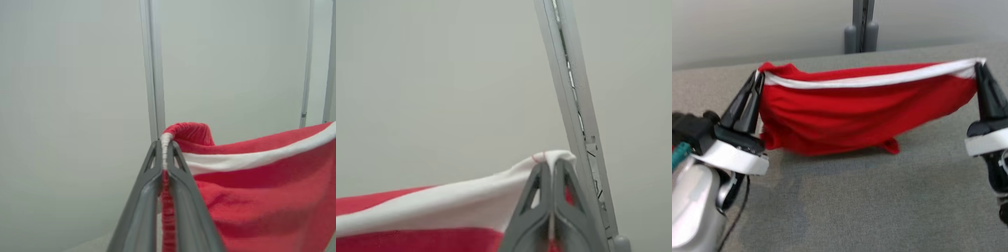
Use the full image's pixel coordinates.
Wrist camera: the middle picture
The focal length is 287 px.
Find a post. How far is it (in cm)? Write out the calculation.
Pixel: (565, 87)
Endpoints: (556, 91), (588, 84)
Size in the image = √((588 − 556)² + (91 − 84)²) = 33 px
True size ≈ 6.7 cm
Depth = focal length × true size / size in the image = 287 × 6.7 / 33 = 58.3 cm
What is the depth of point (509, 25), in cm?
58.0
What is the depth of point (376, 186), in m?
0.755
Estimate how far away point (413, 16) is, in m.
0.621
